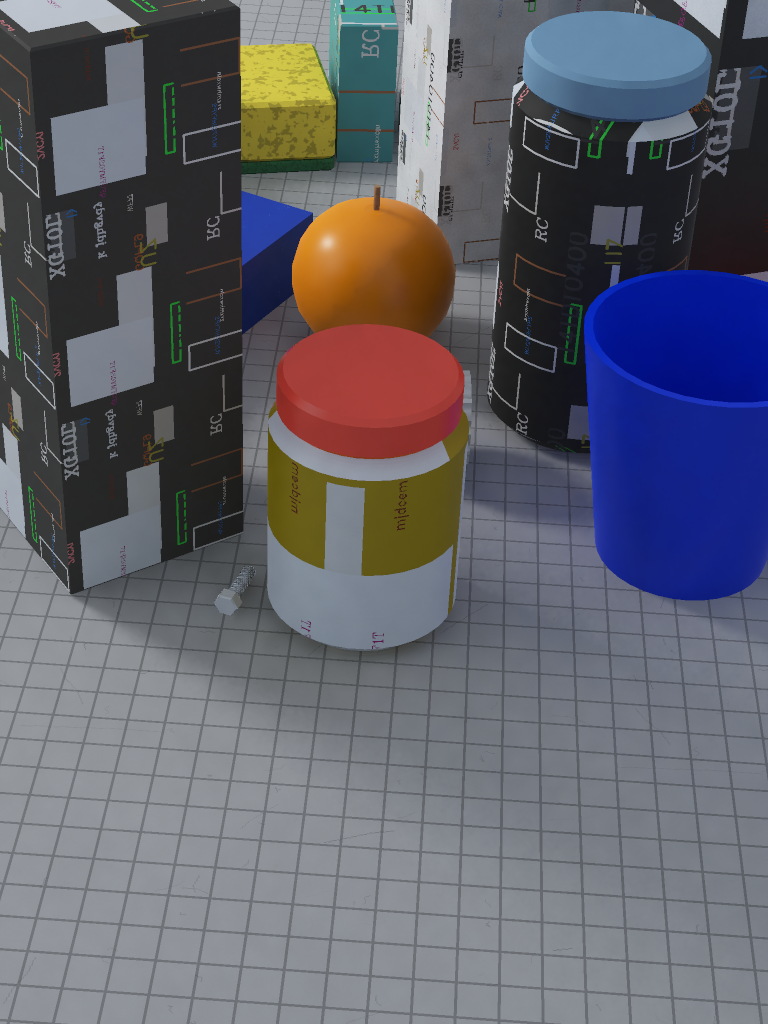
How far does the camera sit from the box at column 363, row 78, in cm? Digits only. Answer: 89.7
distance the jar at column 365, row 486 and the box at column 363, row 78
Report lengths in cm. Digits only. Answer: 37.0
checking depth order, the point at column 353, row 298 or the bolt at column 235, row 591 nearer the camera? Answer: bolt at column 235, row 591
